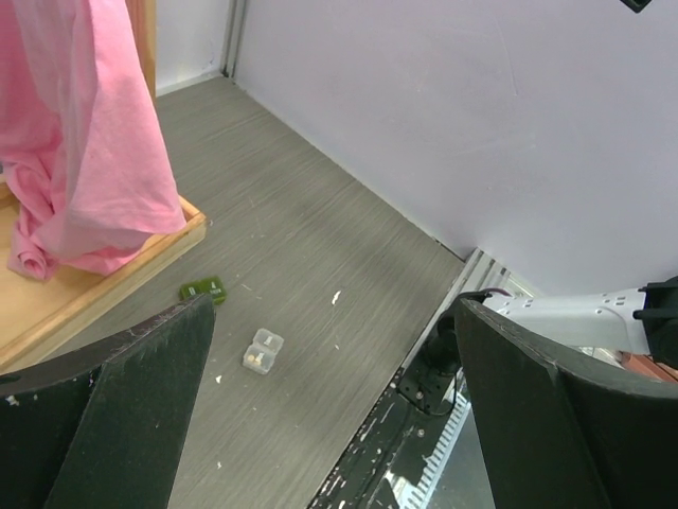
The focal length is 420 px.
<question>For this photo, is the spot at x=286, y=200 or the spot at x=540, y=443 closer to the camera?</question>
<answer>Looks like the spot at x=540, y=443.</answer>
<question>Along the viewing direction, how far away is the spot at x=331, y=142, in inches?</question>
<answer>Maybe 36.8 in.</answer>
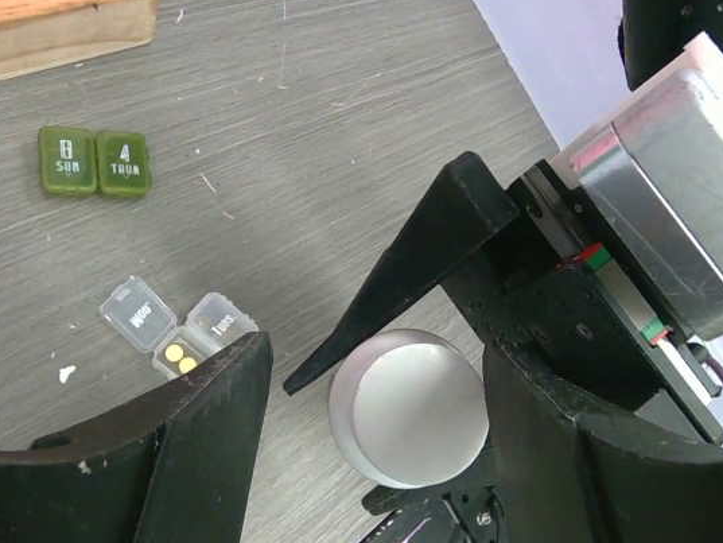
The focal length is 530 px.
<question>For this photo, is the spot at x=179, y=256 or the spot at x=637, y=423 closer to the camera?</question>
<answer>Looks like the spot at x=637, y=423.</answer>
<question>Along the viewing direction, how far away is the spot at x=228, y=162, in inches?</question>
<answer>Maybe 15.3 in.</answer>
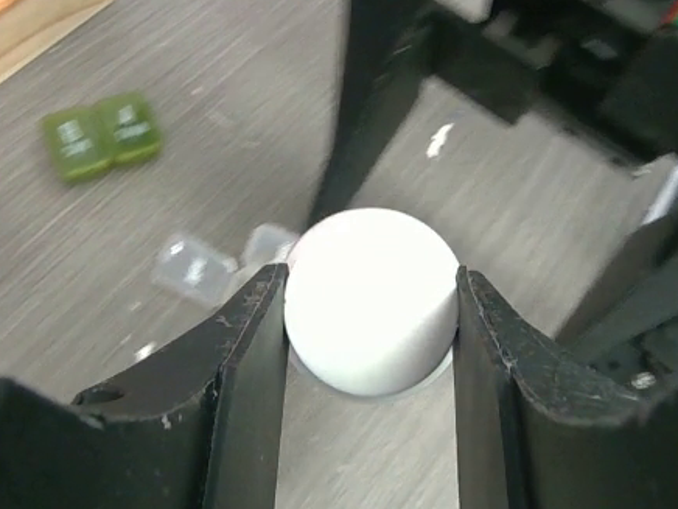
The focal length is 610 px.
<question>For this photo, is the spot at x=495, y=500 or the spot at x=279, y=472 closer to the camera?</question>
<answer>Looks like the spot at x=495, y=500.</answer>
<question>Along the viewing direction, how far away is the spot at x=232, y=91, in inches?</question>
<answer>Maybe 15.8 in.</answer>
